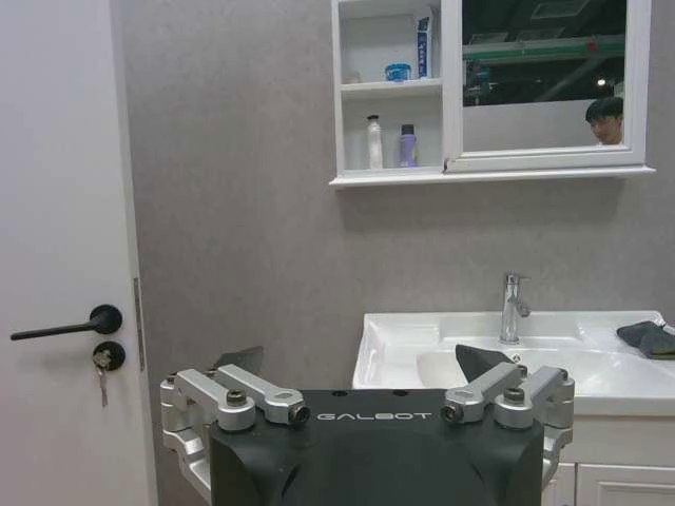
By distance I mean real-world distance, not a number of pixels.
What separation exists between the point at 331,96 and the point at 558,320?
3.001 ft

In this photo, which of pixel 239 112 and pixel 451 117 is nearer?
pixel 451 117

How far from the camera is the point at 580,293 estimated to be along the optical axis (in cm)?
116.7

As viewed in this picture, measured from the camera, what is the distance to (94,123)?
0.478m

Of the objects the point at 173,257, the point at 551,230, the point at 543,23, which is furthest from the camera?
the point at 173,257

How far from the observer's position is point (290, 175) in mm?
1248

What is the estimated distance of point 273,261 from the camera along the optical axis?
50.35 inches

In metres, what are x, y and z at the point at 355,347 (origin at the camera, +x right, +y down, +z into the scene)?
(0.054, 0.270, 1.266)

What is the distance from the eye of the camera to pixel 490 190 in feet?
3.814

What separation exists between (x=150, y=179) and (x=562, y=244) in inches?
49.33

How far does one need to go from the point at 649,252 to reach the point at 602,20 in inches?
24.30

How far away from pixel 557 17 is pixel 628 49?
18.3cm

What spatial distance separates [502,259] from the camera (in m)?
1.181

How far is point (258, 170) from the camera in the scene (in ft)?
4.135

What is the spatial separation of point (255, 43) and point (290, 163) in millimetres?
367

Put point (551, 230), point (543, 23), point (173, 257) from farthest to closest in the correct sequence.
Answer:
1. point (173, 257)
2. point (551, 230)
3. point (543, 23)

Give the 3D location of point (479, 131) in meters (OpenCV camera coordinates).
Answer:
(0.372, -0.336, 1.093)

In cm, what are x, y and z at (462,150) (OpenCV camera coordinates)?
(31.7, -27.7, 105.7)

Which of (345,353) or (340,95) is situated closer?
(340,95)

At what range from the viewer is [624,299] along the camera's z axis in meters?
1.156

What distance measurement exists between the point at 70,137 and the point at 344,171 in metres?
0.705

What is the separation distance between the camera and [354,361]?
4.177 ft

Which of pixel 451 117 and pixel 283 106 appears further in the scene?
pixel 283 106
